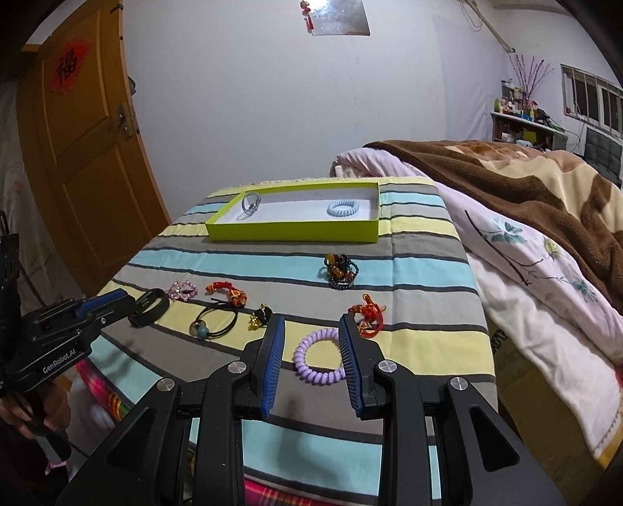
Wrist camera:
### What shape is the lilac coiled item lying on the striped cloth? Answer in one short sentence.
It is shaped like a ring.

### In this image, which is closer: the spot near x=213, y=323 or the red knot near x=368, y=314?
the red knot

### Check which of the shallow lime-green box near x=291, y=234 and pixel x=396, y=370 is farther from the camera.
the shallow lime-green box near x=291, y=234

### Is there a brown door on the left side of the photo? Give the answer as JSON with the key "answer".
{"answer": "yes"}

### Is pixel x=404, y=118 nearer to the point the photo was taken from than pixel x=199, y=235? Reply YES or NO.
NO

### Under 10 centimeters from the camera, the spot near x=259, y=316? Reply YES or NO.
NO

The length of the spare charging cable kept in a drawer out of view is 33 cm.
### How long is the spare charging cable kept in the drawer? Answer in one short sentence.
The spare charging cable is 33 cm long.

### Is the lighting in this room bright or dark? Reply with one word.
Bright

